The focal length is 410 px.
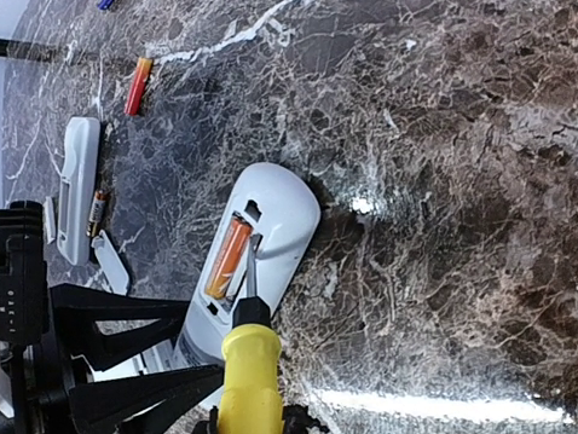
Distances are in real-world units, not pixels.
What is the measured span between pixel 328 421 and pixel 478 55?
16.5 cm

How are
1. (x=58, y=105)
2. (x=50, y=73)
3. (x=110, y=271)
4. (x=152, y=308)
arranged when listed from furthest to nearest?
(x=50, y=73) > (x=58, y=105) > (x=110, y=271) > (x=152, y=308)

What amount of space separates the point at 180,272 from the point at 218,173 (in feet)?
0.225

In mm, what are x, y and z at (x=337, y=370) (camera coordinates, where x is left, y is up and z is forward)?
(-22, -67, 173)

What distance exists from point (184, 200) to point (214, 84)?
71 mm

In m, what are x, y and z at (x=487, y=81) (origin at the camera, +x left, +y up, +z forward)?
(-0.070, 0.047, 0.129)

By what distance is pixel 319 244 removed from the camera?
179mm

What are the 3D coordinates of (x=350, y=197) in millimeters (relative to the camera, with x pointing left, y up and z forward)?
(-25, 8, 169)

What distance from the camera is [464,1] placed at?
132 mm

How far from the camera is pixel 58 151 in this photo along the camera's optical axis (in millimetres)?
401

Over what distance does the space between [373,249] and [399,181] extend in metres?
0.029

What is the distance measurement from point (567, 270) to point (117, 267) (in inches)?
11.40

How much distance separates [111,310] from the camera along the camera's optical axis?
19.9 cm

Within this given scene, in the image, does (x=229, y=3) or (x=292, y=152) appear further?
(x=229, y=3)

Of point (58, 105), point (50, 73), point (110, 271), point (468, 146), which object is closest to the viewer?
point (468, 146)

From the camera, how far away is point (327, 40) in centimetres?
17.3

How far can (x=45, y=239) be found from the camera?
0.436 meters

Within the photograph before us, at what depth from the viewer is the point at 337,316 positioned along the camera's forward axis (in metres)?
0.173

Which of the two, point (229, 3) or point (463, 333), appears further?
point (229, 3)

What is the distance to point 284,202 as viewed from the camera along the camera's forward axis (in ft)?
0.567

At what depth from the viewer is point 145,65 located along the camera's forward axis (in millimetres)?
263

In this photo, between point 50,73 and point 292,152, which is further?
point 50,73

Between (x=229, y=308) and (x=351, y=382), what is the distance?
0.066m
